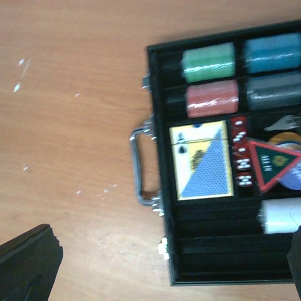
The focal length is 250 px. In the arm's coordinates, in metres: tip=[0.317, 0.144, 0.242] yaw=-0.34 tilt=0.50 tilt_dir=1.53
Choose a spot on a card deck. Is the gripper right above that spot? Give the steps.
Card deck: pixel (201, 160)
Where the gripper would land: (201, 182)
Gap right in the image ≈ 0.000 m
Gap up in the image ≈ 0.026 m
Image right, in the arm's axes = (cos(yaw), sin(yaw)) = (cos(-0.34), sin(-0.34)) = (0.943, -0.333)
Image up, in the arm's axes = (-sin(yaw), cos(yaw)) = (0.333, 0.943)
Move = gap right · image right + gap up · image up = 0.000 · (0.943, -0.333) + 0.026 · (0.333, 0.943) = (0.009, 0.025) m
Target = tip + move = (0.317, 0.144) + (0.009, 0.025) = (0.326, 0.169) m
Distance to move = √(0.009² + 0.025²) = 0.027 m
Lined up (within 0.02 m)? 0.027 ≥ 0.02, so no
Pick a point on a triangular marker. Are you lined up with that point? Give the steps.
Triangular marker: pixel (271, 164)
Where the gripper would land: (201, 182)
Gap right in the image ≈ 0.080 m
Gap up in the image ≈ 0.022 m
Image right, in the arm's axes = (cos(yaw), sin(yaw)) = (cos(-0.34), sin(-0.34)) = (0.943, -0.333)
Image up, in the arm's axes = (-sin(yaw), cos(yaw)) = (0.333, 0.943)
Move = gap right · image right + gap up · image up = 0.080 · (0.943, -0.333) + 0.022 · (0.333, 0.943) = (0.083, -0.006) m
Target = tip + move = (0.317, 0.144) + (0.083, -0.006) = (0.400, 0.138) m
Distance to move = √(0.083² + (-0.006)²) = 0.083 m
Lined up (within 0.02 m)? 0.083 ≥ 0.02, so no
